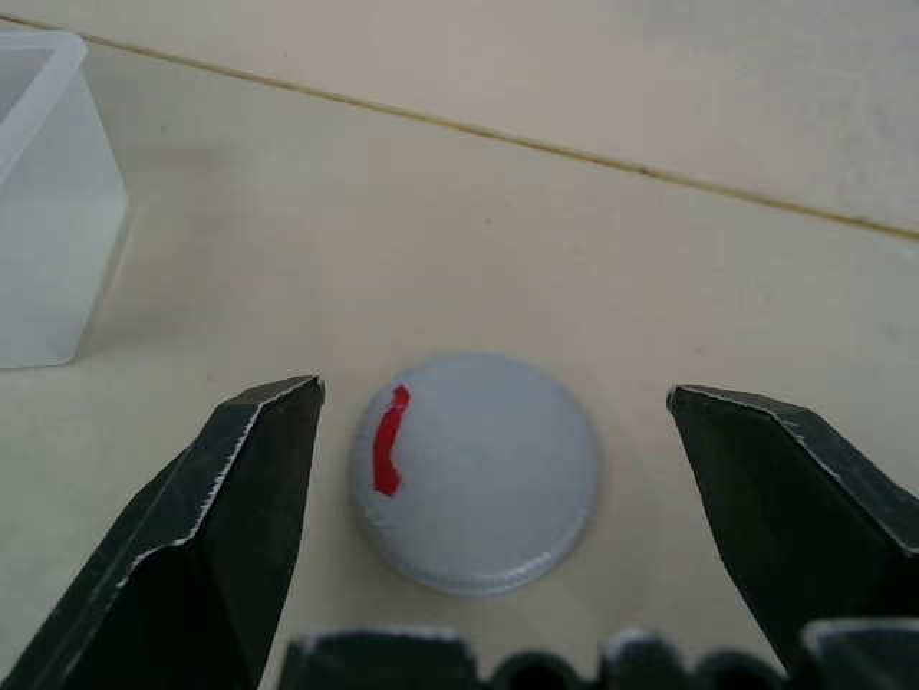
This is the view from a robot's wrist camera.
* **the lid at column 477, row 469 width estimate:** 5.2 cm
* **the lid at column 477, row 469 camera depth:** 11.4 cm
